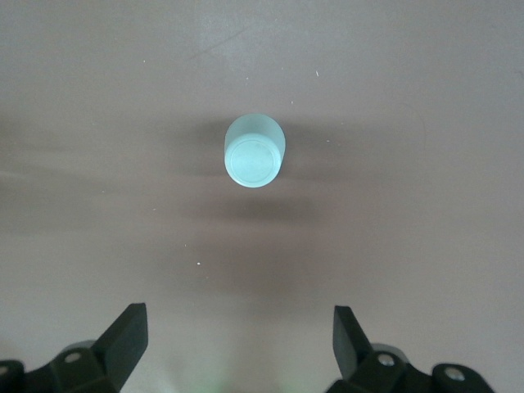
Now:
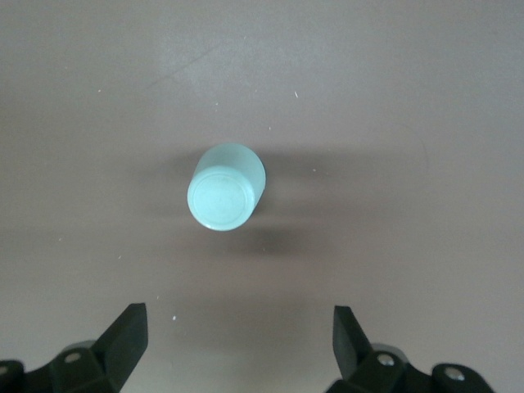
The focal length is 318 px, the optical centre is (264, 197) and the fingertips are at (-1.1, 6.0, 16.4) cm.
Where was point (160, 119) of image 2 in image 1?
[196, 90]
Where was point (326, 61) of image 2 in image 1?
[345, 45]
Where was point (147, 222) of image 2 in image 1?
[180, 179]
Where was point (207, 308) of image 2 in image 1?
[227, 256]
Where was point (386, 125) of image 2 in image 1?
[393, 105]
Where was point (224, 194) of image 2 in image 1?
[256, 157]
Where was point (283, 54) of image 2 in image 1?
[308, 37]
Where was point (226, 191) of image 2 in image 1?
[258, 155]
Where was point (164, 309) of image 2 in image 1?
[191, 256]
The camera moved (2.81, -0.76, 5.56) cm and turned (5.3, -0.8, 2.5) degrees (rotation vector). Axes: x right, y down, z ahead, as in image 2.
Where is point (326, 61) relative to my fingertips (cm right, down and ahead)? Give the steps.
Match in image 1: (345, 45)
Lens distortion: small
With the camera's turn undone = (345, 45) rotated by (-5.3, 0.8, -2.5) degrees = (341, 76)
Shift in x = 341 − 326 = 15 px
Pixels from centre = 341 − 264 = 77 px
Depth = (focal length × move right − pixels from centre × move ahead) ÷ shift = (318 × 2.81 − 77 × 5.56) ÷ 15 = (893.58 − 428.12) ÷ 15 = 465.46 ÷ 15 = 31.0 cm
Right of the camera = (x − centre x) × depth ÷ focal length = (326 − 264) × 31.0 ÷ 318 = 6.0 cm
Down from the camera = (y − centre y) × depth ÷ focal length = (61 − 197) × 31.0 ÷ 318 = -13.3 cm
Offset = (right, down, depth) − fingertips = (6.0, -13.3, 31.0) − (-1.1, 6.0, 16.4) = (7.1, -19.3, 14.6) cm
Would the fingertips close on that exact spot? no
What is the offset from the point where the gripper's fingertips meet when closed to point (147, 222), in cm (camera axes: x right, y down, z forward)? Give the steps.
Match in image 1: (180, 179)
Lens distortion: small
With the camera's turn undone = (180, 179) rotated by (-5.3, 0.8, -2.5) degrees = (185, 212)
Shift in x = 185 − 147 = 38 px
Pixels from centre = 185 − 264 = -79 px
Depth = (focal length × move right − pixels from centre × move ahead) ÷ shift = (318 × 2.81 − (-79) × 5.56) ÷ 38 = (893.58 − (-439.24)) ÷ 38 = 1332.82 ÷ 38 = 35.1 cm
Right of the camera = (x − centre x) × depth ÷ focal length = (147 − 264) × 35.1 ÷ 318 = -12.9 cm
Down from the camera = (y − centre y) × depth ÷ focal length = (222 − 197) × 35.1 ÷ 318 = 2.8 cm
Offset = (right, down, depth) − fingertips = (-12.9, 2.8, 35.1) − (-1.1, 6.0, 16.4) = (-11.8, -3.2, 18.7) cm
Would the fingertips close on that exact spot? no
